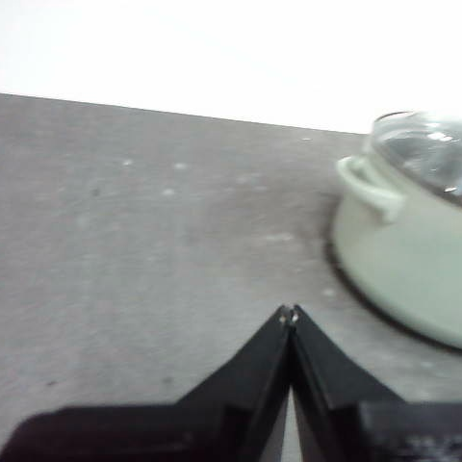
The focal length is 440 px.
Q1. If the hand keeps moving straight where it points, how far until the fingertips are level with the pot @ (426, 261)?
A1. Roughly 0.198 m ahead of the tips.

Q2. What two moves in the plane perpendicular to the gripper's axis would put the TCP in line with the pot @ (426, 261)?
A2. Shift 0.108 m to the right and 0.070 m down.

